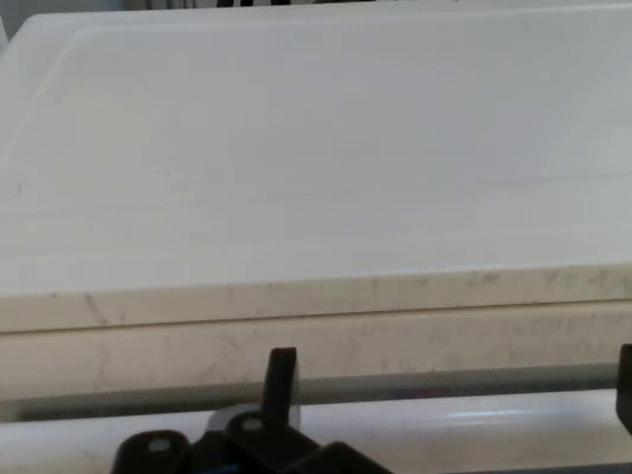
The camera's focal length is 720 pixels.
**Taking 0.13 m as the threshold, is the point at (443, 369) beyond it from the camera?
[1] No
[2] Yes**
2

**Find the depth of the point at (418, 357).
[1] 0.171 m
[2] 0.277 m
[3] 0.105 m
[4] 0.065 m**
2

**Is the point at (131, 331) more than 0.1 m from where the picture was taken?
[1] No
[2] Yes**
2

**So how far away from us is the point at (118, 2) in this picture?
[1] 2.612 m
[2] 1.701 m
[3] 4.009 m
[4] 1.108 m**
4

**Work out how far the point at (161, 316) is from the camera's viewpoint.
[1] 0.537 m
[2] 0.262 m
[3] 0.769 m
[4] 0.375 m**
2

